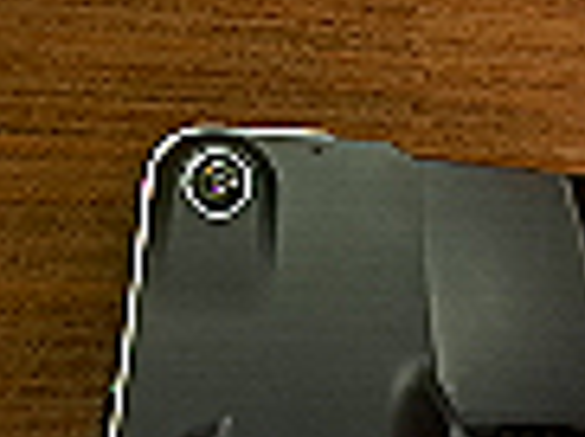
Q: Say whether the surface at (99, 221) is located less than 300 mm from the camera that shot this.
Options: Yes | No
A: No
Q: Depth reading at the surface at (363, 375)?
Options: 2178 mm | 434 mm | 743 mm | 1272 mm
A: 434 mm
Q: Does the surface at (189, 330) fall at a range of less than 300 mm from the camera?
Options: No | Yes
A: No
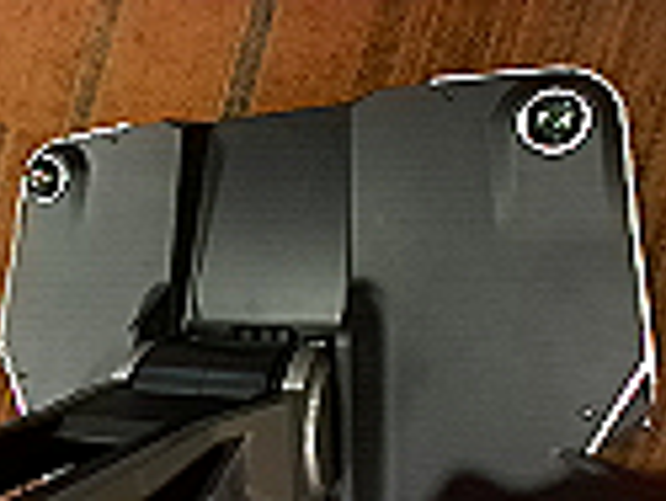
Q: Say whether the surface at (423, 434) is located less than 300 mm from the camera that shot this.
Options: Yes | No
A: No
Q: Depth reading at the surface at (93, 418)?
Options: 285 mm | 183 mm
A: 285 mm
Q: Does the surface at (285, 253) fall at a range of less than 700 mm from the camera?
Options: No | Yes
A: Yes
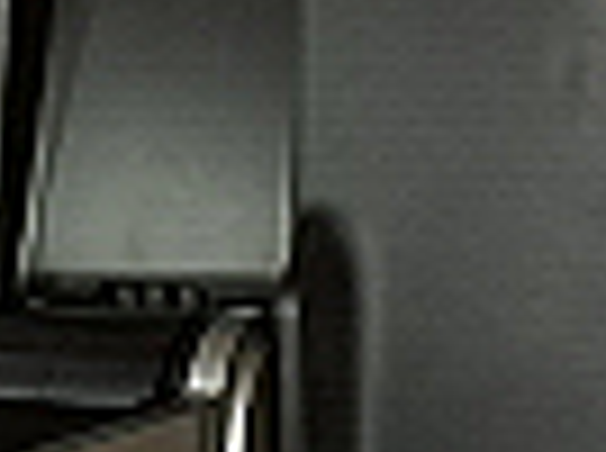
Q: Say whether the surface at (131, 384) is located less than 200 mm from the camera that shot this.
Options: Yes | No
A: No
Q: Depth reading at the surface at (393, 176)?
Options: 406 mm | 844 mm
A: 406 mm
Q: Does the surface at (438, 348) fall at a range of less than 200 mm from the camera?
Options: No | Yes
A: No
